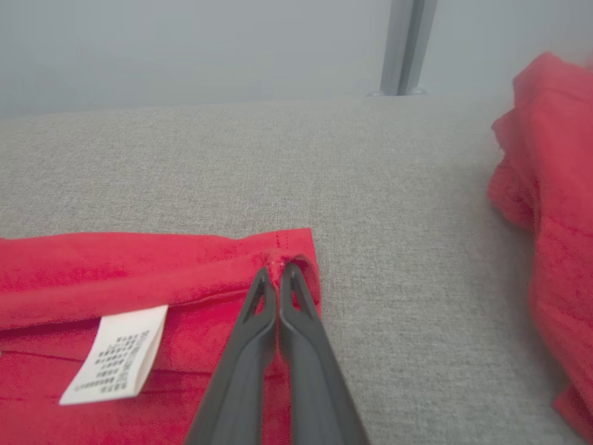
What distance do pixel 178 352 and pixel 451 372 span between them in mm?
106

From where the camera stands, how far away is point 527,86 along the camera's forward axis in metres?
0.14

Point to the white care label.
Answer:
(116, 355)

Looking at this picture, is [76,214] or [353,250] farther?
[76,214]

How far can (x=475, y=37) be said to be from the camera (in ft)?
1.66

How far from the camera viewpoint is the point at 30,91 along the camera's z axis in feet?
1.95

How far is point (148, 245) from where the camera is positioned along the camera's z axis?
0.15m

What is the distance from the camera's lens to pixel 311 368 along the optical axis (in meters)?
0.06

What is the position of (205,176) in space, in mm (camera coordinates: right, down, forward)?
(-63, -32, 206)

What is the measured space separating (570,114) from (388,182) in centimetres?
8.6

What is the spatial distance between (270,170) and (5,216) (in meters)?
0.18

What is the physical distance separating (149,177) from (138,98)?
0.49m

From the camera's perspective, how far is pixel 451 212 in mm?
175

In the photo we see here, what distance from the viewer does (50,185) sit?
0.697 ft

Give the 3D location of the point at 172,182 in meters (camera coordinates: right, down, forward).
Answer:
(-0.085, -0.027, 0.203)

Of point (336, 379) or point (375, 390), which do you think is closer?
point (336, 379)

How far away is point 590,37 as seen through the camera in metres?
0.49

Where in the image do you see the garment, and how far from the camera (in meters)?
(1, 272), 0.136 meters

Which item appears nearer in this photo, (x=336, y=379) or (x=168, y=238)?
(x=336, y=379)
